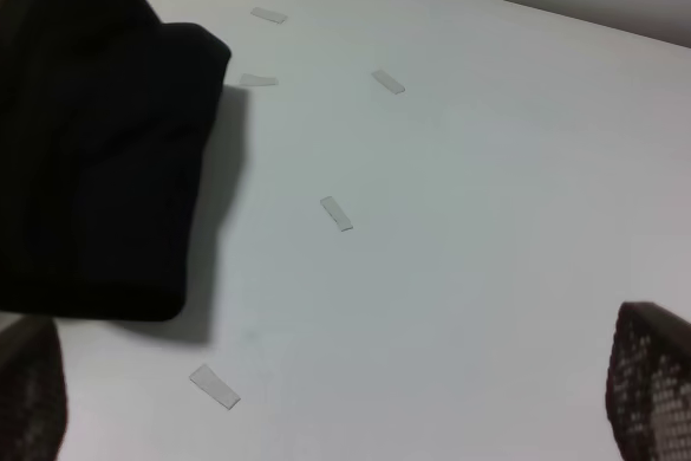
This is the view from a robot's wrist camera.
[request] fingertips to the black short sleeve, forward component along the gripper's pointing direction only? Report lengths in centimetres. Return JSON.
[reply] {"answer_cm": 31.7}
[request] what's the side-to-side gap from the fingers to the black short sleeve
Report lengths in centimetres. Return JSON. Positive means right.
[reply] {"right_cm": -14.4}
